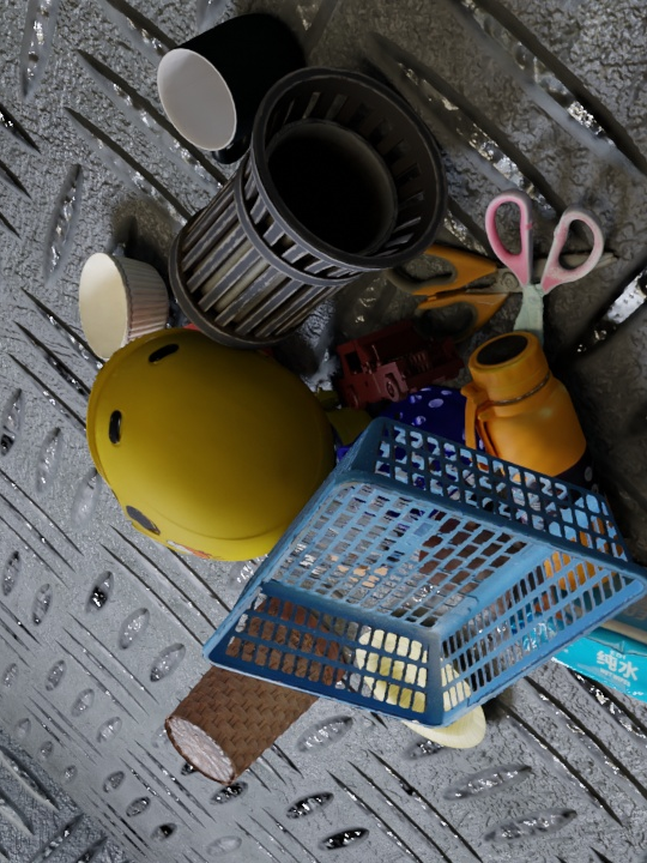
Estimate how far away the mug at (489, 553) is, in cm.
105.7
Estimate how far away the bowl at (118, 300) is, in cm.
119.9
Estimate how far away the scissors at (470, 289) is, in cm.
90.8
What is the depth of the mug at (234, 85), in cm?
91.0
